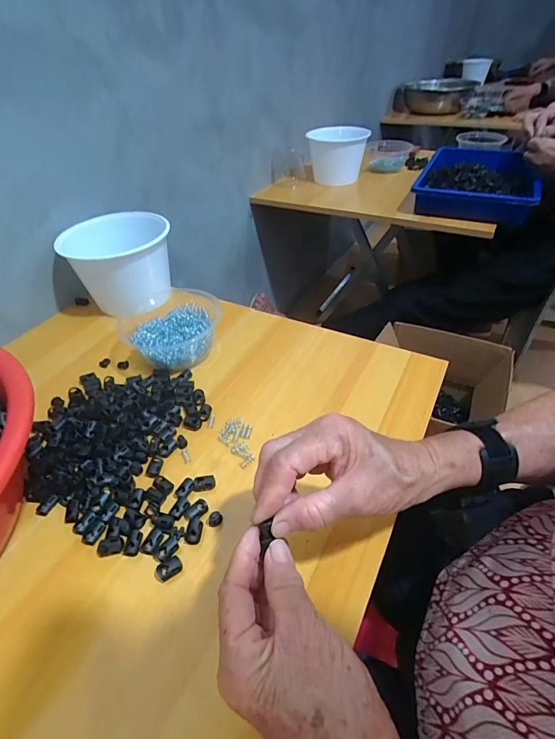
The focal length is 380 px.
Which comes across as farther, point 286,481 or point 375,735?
point 286,481

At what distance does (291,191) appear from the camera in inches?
40.67

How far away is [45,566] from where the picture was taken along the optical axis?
1.097ft

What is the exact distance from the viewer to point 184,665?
0.277 m

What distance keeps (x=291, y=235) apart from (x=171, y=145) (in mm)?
801

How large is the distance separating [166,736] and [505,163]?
118.0cm

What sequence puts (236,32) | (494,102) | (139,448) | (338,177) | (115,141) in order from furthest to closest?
(494,102), (338,177), (236,32), (115,141), (139,448)

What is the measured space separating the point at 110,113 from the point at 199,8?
0.904 ft

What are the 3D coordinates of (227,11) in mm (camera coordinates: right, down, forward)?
(-92, -658, 700)

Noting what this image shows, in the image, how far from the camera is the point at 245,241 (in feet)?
3.451

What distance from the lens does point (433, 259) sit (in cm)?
128.3

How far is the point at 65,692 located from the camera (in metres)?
0.271

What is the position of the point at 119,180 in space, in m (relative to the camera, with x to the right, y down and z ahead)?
(-0.265, -0.318, 0.639)

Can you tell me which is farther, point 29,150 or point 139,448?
point 29,150

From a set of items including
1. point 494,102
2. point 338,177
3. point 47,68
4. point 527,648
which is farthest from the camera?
point 494,102

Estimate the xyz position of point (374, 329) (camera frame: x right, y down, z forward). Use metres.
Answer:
(0.263, -0.109, 1.031)

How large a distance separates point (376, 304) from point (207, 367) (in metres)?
0.655

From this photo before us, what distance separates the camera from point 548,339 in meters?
1.285

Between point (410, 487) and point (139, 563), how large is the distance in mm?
238

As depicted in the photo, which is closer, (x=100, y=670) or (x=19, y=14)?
(x=100, y=670)

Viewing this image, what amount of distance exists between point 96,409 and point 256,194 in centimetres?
77.3

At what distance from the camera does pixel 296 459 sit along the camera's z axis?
25.1 cm

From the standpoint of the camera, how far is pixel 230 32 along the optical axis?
756 millimetres
